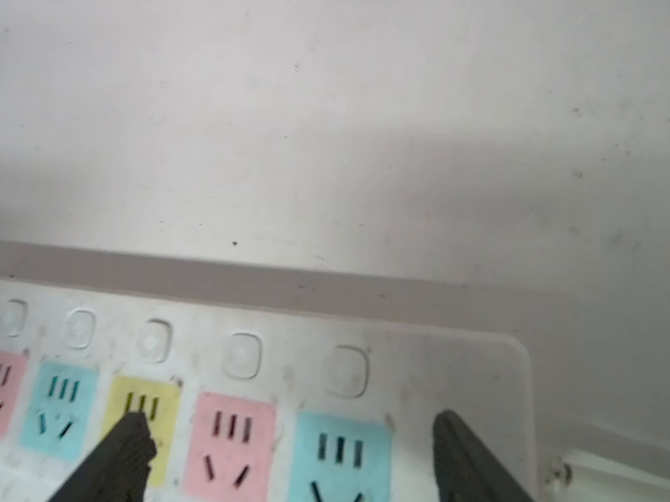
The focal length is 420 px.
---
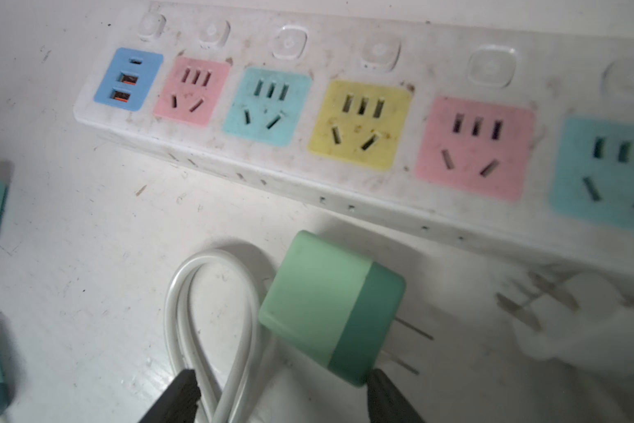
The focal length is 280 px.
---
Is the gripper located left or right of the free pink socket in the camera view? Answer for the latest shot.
Left.
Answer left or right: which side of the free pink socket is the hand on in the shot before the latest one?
Right.
